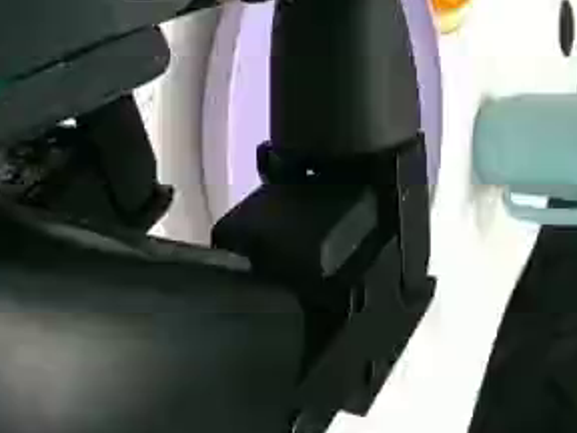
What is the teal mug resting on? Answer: The white surface
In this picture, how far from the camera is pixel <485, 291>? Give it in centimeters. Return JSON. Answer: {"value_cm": 59.4}
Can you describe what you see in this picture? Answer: A black gripper reaches over a light purple, plate-like item on a white surface, with a teal mug to the right, a bit of something orange at the top and a dark area at the lower right.
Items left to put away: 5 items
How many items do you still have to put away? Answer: I still have 5 items to put away.
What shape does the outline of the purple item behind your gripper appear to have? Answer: It appears rounded, like an oval.
